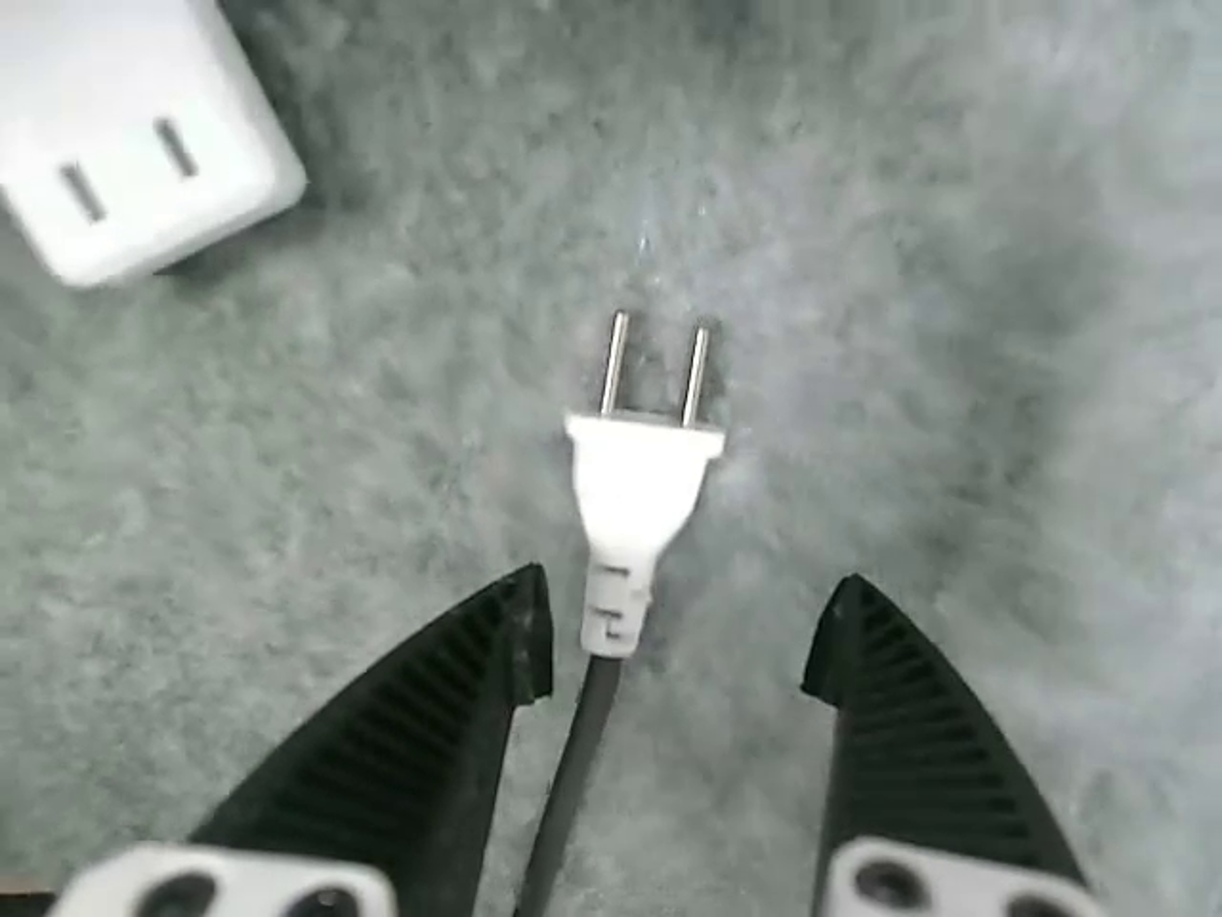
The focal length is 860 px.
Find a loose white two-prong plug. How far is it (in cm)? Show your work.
Position in the image: (636, 484)
Edges: (573, 458), (692, 510)
Size in pixels = √((692 - 573)² + (510 - 458)²) = 130 px
Physical size ≈ 2.2 cm
Depth = focal length · physical size / size in pixels = 860 · 2.2 / 130 = 14.6 cm
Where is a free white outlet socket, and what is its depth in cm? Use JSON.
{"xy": [134, 155], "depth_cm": 10.9}
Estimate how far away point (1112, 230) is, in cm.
14.8
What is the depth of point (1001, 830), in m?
0.082
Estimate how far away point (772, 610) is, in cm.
16.0
